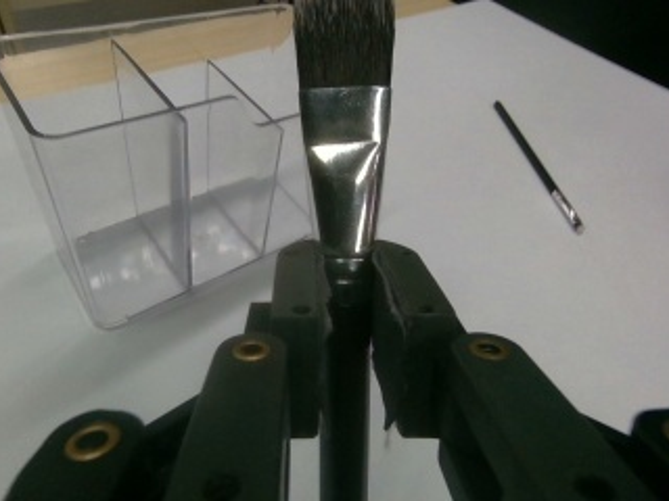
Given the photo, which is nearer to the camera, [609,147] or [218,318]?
[218,318]

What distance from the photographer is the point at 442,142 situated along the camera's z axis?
34.2 cm

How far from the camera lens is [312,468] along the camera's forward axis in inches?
6.82

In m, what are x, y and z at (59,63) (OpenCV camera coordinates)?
(-0.097, -0.066, 0.152)

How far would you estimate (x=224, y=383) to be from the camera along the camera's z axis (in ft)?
0.204

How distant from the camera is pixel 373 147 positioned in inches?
3.20

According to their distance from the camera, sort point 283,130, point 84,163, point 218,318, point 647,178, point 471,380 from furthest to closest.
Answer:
1. point 647,178
2. point 218,318
3. point 283,130
4. point 84,163
5. point 471,380

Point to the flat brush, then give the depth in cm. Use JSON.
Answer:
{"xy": [343, 136], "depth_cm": 8.0}

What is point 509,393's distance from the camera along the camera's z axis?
2.46 inches

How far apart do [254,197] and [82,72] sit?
7.9 centimetres

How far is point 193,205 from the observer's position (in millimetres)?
170

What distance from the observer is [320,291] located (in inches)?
3.13

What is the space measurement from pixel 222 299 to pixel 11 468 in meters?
0.102

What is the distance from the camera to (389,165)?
31.1 centimetres

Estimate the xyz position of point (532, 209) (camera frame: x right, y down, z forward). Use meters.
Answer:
(0.131, -0.027, 0.312)

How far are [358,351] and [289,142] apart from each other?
116 mm

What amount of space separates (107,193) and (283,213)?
90 mm

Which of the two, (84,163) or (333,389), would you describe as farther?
(84,163)
